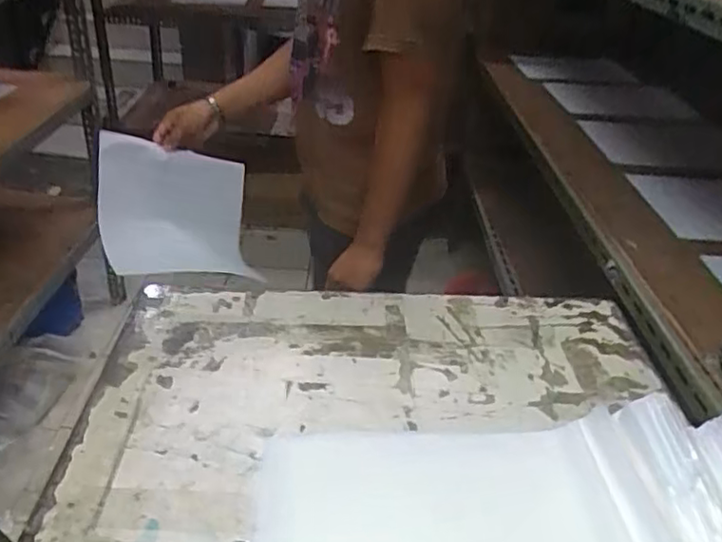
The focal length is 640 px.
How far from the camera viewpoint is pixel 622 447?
24.82 inches

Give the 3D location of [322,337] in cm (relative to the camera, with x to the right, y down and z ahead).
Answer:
(-5.2, 8.9, 85.8)

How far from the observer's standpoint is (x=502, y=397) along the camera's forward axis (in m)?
0.783

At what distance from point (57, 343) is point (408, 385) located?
1358 millimetres

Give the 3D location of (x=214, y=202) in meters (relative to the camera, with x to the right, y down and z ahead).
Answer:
(-0.260, -0.122, 1.129)

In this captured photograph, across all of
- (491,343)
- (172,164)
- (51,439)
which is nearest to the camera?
(491,343)

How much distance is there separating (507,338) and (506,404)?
0.129 m

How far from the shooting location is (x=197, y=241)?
3.813ft

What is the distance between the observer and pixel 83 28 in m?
1.680

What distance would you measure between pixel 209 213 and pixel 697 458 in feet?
2.765

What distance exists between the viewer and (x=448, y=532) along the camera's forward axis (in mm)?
606

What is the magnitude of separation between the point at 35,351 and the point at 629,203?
1540mm

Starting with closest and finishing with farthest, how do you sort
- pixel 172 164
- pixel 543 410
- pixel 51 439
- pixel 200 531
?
pixel 200 531, pixel 543 410, pixel 172 164, pixel 51 439

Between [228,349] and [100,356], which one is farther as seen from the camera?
[100,356]

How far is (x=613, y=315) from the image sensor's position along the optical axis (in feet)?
3.026

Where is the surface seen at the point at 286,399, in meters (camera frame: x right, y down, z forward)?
(-0.089, 0.154, 0.760)

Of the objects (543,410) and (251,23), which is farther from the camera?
(251,23)

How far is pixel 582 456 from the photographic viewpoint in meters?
0.646

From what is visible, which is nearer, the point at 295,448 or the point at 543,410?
the point at 295,448

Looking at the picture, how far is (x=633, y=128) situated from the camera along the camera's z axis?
1501 mm

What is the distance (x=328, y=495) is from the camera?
637 millimetres

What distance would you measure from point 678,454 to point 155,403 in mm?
558

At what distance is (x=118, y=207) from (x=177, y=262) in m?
0.147
